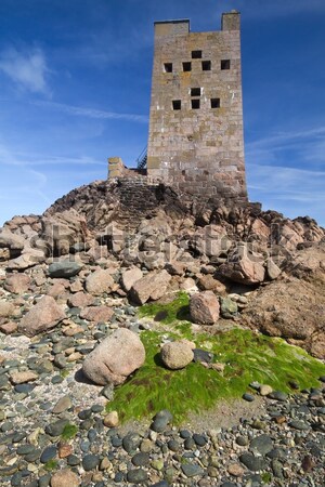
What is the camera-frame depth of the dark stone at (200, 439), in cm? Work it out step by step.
Opposite edges: (193, 439), (207, 439)
Actual size parallel to the image plane ≈ 21.3 cm
Size in the image = 207 − 193 = 14 px
Focal length ≈ 280 px
Depth = focal length × actual size ÷ size in the image = 280 × 21.3 ÷ 14 = 426.0 cm
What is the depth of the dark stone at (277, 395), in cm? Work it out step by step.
Opposite edges: (269, 393), (287, 398)
Actual size parallel to the image plane ≈ 33.6 cm
Size in the image = √((287 − 269)² + (398 − 393)²) = 19 px
Depth = focal length × actual size ÷ size in the image = 280 × 33.6 ÷ 19 = 495.2 cm
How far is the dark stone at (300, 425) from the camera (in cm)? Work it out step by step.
Opposite edges: (289, 422), (309, 427)
Actual size parallel to the image plane ≈ 33.6 cm
Size in the image = √((309 − 289)² + (427 − 422)²) = 21 px
Depth = focal length × actual size ÷ size in the image = 280 × 33.6 ÷ 21 = 448.0 cm
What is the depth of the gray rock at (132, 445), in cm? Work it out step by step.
Opposite edges: (130, 433), (130, 453)
Actual size parallel to the image plane ≈ 31.7 cm
Size in the image = 453 − 433 = 20 px
Depth = focal length × actual size ÷ size in the image = 280 × 31.7 ÷ 20 = 443.8 cm
